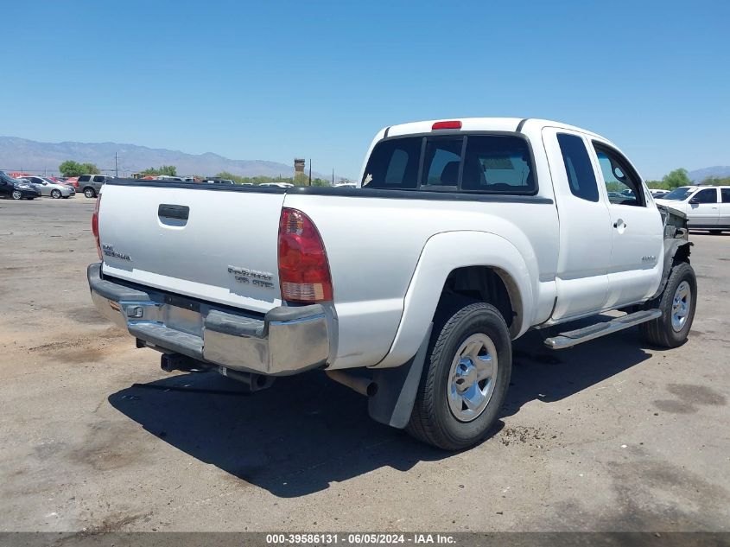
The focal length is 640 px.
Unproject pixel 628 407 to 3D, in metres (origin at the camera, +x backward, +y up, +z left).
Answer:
(-5.08, -1.06, -2.08)

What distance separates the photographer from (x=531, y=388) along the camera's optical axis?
5.50m

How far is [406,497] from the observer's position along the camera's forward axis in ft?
11.5

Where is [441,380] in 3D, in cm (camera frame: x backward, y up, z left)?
(-380, -63, -46)

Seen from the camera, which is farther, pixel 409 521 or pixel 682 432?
pixel 682 432

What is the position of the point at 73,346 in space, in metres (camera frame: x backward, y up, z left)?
(-6.29, -0.71, 2.86)

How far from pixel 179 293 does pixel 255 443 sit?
1.15m

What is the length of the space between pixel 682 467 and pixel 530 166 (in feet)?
7.64

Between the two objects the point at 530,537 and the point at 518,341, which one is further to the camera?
the point at 518,341

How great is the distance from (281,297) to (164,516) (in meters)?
1.27

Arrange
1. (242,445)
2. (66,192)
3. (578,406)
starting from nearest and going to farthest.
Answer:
(242,445), (578,406), (66,192)

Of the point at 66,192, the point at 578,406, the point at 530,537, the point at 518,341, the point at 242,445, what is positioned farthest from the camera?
the point at 66,192

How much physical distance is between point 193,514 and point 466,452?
1.76m

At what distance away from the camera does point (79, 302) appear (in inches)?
329

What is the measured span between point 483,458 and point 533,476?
0.36 metres

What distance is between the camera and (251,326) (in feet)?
10.5

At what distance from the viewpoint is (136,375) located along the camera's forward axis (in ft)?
18.0

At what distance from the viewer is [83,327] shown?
23.1ft

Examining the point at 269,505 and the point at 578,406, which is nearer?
the point at 269,505

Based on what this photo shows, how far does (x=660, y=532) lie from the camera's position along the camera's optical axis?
3232 mm

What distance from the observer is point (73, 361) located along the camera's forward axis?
5.79m

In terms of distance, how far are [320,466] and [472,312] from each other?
132cm

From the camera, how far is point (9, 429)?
430cm
